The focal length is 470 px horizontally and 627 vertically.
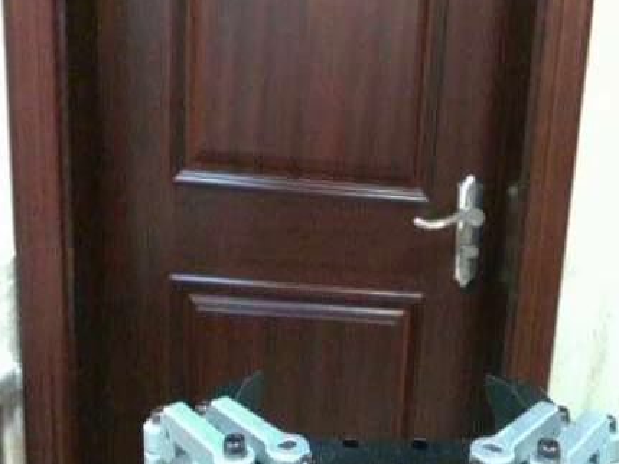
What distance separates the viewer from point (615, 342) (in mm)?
702

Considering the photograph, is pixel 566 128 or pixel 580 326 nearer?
pixel 566 128

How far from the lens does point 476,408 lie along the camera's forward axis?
2.598ft

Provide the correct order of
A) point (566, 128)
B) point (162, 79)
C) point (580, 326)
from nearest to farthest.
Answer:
point (566, 128) < point (580, 326) < point (162, 79)

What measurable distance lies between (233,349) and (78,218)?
290 millimetres

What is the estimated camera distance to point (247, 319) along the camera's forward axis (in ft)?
2.703

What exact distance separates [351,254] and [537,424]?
66.6 cm

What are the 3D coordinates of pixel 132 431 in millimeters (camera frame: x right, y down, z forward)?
(-315, 268, 864)

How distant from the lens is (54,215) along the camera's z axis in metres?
0.706

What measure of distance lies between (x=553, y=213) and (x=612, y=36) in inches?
8.41

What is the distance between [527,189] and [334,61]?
339mm

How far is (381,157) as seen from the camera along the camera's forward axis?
30.52 inches

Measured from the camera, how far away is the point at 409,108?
763 millimetres

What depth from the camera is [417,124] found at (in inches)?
30.11

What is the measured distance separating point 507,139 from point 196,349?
0.590 metres

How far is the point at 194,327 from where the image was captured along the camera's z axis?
83.1 cm

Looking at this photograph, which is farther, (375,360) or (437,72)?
(375,360)

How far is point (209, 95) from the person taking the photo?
78.0cm

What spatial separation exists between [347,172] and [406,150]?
0.103m

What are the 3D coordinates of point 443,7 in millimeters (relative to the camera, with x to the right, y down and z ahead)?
(217, -273, 739)

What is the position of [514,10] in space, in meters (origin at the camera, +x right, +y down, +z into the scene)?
(0.327, -0.266, 0.718)

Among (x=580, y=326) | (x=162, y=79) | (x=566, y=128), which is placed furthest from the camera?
(x=162, y=79)

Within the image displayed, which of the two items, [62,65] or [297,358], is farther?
[297,358]
